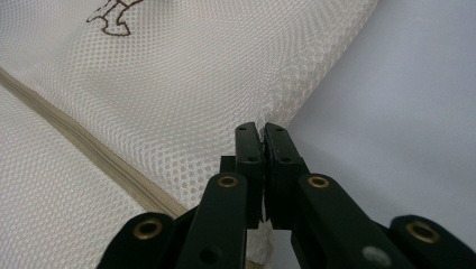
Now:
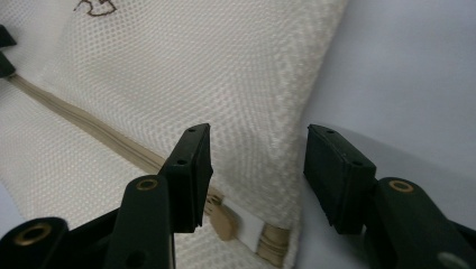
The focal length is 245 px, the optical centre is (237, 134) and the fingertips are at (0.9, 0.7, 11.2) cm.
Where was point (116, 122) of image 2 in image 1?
[103, 134]
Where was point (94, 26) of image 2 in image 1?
[105, 43]
